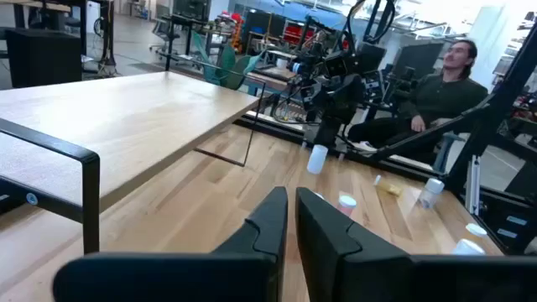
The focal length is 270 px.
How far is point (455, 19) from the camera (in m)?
3.488
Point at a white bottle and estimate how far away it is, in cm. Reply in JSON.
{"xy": [318, 158], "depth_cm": 60.3}
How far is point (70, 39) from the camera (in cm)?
279.4
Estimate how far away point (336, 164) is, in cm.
70.4
